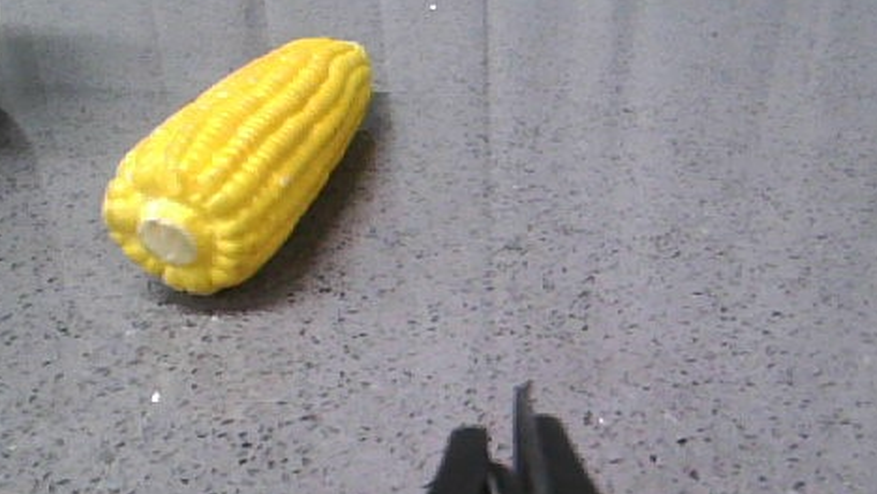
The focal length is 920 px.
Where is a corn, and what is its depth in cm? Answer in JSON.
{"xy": [211, 192], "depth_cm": 25.9}
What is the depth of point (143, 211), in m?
0.260
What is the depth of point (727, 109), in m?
0.415
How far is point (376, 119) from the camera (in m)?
0.406
